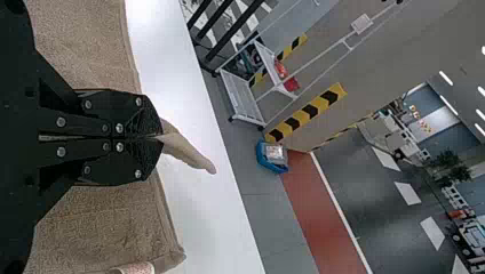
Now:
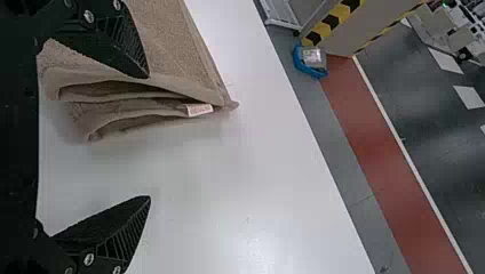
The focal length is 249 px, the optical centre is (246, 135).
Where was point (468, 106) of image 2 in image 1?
[408, 202]
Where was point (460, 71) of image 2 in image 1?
[397, 168]
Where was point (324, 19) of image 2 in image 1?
[286, 121]
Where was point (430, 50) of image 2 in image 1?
[373, 149]
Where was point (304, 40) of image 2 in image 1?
[268, 136]
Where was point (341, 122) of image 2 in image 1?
[299, 220]
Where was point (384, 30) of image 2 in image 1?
[338, 134]
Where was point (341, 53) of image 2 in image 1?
[300, 149]
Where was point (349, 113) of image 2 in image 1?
[307, 210]
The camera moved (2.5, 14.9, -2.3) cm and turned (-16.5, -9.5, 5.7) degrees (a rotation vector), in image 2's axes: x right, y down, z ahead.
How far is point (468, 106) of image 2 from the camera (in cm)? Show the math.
Same point in image 1: (408, 202)
Lens distortion: small
With the camera's turn undone = (408, 202) rotated by (16.5, 9.5, -5.7) degrees = (472, 112)
Parallax in y = 112 − 106 = 6 px, too small to triangulate
Depth ≈ 495.7 cm
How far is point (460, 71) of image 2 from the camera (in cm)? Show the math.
Same point in image 1: (397, 168)
Lens distortion: small
With the camera's turn undone = (397, 168) rotated by (16.5, 9.5, -5.7) degrees = (462, 76)
Parallax in y = 76 − 71 = 5 px, too small to triangulate
Depth ≈ 611.7 cm
